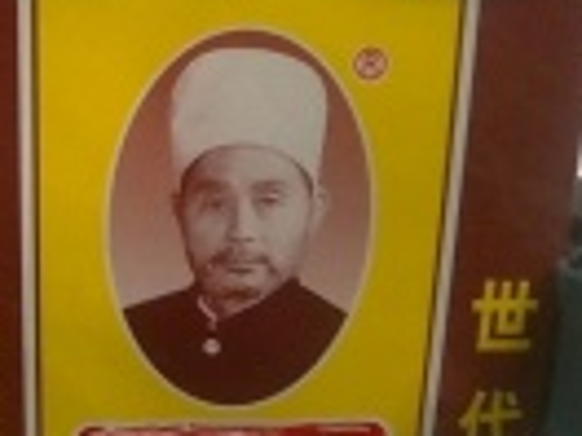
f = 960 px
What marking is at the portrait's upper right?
There is a small round red and white mark there.
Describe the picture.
A slightly blurry close-up shows an oval portrait of a bearded man in a tall white hat and dark high-collared top, printed on a yellow panel with dark red borders and yellow Chinese characters at the right.
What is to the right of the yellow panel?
A dark red strip with yellow characters
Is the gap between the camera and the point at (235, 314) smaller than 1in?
No
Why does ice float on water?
Ice floats because it is less dense than liquid water.
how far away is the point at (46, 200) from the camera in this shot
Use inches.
3.1in
